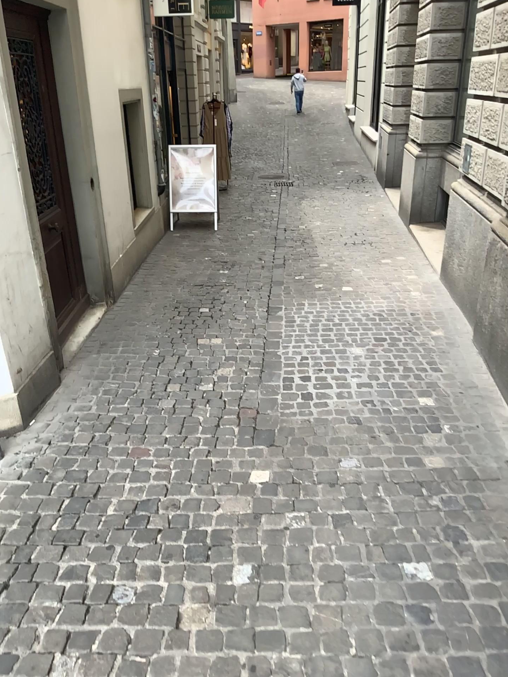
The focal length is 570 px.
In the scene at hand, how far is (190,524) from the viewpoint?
242 centimetres

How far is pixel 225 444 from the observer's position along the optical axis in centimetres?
302

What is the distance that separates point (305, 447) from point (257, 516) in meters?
0.61

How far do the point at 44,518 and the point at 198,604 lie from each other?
0.84 metres

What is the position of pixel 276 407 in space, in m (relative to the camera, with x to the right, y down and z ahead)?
(0.13, 0.41, 3.39)

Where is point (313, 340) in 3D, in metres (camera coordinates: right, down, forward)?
(0.45, 0.01, 4.28)

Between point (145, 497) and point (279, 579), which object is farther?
point (145, 497)

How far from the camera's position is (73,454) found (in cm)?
290

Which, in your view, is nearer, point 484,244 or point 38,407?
point 38,407

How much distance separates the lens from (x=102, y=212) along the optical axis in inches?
186

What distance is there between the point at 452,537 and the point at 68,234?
11.0 ft

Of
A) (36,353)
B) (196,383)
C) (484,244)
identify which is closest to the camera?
(36,353)

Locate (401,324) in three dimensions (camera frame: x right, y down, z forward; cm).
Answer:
(118, -11, 453)

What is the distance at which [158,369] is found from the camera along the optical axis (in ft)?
12.6

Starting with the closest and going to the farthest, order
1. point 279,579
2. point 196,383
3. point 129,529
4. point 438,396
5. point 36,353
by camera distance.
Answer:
point 279,579 < point 129,529 < point 36,353 < point 438,396 < point 196,383

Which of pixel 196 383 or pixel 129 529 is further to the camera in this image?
pixel 196 383

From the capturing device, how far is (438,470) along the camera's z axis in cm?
275

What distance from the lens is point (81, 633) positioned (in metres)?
1.91

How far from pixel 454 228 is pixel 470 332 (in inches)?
38.0

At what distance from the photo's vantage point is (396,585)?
6.84ft

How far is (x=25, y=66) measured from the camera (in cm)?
349

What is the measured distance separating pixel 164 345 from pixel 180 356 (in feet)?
0.76

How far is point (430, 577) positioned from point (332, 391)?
155cm
